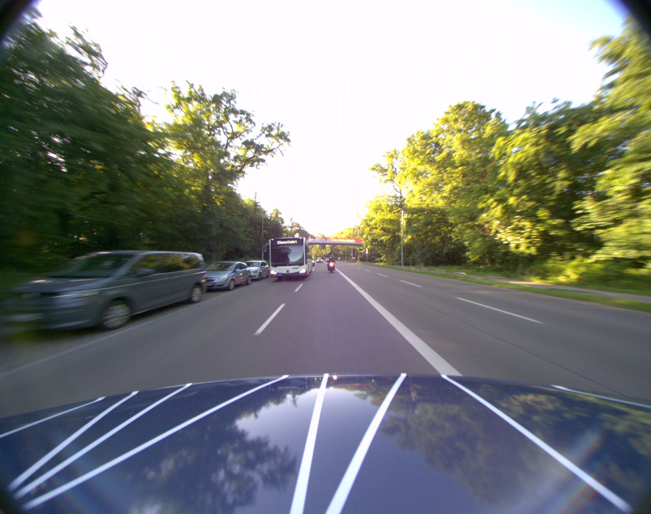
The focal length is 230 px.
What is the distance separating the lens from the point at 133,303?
5713 millimetres

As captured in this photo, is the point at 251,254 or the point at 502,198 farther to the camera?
the point at 251,254

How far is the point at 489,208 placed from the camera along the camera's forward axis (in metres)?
15.6

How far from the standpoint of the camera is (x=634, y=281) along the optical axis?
10354 mm

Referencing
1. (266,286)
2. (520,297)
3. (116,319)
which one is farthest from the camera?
(266,286)

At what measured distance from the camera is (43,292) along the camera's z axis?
4648mm

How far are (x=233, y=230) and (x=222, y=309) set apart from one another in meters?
12.0

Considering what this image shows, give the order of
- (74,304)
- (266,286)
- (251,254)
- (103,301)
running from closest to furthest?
(74,304) < (103,301) < (266,286) < (251,254)

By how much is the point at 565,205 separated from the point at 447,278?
28.3 ft

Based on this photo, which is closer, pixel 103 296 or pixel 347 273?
pixel 103 296

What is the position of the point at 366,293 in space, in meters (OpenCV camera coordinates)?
(1.73, 1.49, 10.02)

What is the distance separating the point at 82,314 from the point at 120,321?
0.86 meters

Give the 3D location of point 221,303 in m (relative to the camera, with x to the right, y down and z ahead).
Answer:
(-4.08, 1.72, 8.89)

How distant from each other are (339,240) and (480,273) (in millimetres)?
48050

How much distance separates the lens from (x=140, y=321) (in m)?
6.52

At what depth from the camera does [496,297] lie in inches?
327

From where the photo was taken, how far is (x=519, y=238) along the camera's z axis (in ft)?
47.3

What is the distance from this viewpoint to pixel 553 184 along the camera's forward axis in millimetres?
13729

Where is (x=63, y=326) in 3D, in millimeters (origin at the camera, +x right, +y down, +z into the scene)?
(-5142, 1307, 4464)

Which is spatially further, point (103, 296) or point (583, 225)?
point (583, 225)

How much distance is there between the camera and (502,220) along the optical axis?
1486 cm

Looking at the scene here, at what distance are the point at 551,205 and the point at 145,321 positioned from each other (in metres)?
20.3

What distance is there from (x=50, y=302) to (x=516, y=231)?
21.1 meters
